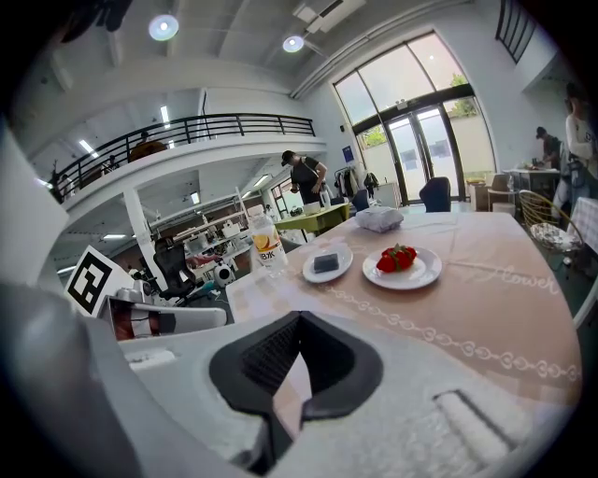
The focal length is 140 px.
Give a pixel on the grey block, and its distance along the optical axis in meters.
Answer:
(327, 263), 0.319 meters

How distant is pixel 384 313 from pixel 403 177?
438.9 cm

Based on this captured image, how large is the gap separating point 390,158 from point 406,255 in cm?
439.7

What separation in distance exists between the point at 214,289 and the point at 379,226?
2.592 metres

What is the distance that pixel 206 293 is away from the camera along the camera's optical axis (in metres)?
2.056

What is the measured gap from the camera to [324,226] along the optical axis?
1654 millimetres

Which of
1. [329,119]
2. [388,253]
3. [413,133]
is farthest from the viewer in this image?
[329,119]

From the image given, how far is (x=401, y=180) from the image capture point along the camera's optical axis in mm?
3215

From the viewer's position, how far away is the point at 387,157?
323.7 cm

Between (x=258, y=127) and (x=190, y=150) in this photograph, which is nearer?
(x=190, y=150)

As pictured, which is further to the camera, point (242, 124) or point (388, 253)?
point (242, 124)

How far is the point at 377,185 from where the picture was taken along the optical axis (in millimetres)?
3391

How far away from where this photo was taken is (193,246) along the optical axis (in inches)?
94.53

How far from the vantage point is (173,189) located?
2753 mm

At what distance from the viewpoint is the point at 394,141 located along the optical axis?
9.487ft

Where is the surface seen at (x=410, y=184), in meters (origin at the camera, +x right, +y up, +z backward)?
(2.979, 1.495, -3.093)

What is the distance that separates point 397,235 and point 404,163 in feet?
13.638

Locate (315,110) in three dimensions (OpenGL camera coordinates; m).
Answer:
(0.509, 4.286, -3.704)
